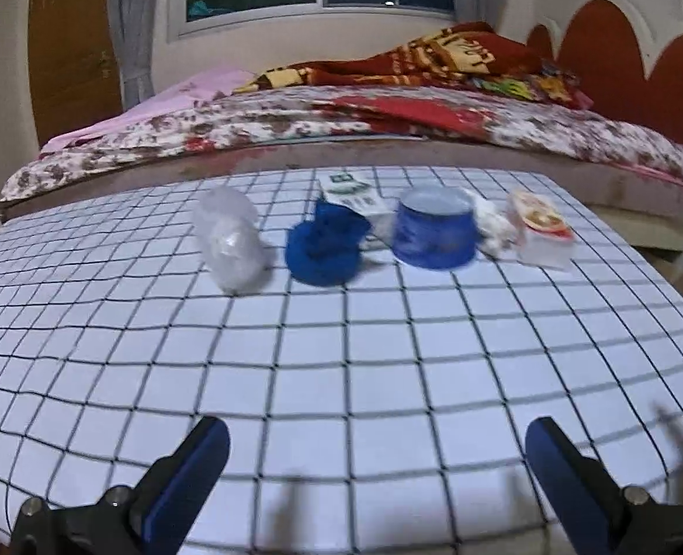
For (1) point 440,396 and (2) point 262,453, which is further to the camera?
(1) point 440,396

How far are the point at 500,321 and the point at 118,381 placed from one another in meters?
0.275

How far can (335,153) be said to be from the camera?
23.08 inches

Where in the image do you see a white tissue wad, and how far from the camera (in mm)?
(493,226), 305 mm

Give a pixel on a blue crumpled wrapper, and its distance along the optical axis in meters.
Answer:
[326, 247], 0.267 meters

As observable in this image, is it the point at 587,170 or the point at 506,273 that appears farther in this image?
the point at 587,170

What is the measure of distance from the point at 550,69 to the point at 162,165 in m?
1.475

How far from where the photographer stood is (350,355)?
222 millimetres

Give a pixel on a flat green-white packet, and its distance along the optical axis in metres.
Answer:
(350,188), 0.363 metres

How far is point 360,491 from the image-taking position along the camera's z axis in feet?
0.477

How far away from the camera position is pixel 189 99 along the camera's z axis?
2.974 feet

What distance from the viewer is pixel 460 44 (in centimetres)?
125.7

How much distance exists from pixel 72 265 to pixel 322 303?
32.5 cm

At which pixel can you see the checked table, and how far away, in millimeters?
(385, 361), 216 millimeters

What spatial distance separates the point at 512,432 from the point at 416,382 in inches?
2.47

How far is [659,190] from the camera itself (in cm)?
60.3

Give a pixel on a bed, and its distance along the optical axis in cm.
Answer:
[385, 121], 58.0 cm

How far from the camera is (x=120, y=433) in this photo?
0.562 ft

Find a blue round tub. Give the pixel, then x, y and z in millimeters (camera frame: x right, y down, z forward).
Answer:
(434,235), at (75, -35, 282)

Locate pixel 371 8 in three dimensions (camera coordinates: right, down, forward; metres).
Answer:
(0.125, -1.514, 1.584)

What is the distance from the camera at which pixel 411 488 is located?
0.144m

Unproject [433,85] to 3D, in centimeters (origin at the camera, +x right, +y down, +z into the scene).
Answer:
(34.1, -76.4, 123.2)

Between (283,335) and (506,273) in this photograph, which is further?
(506,273)
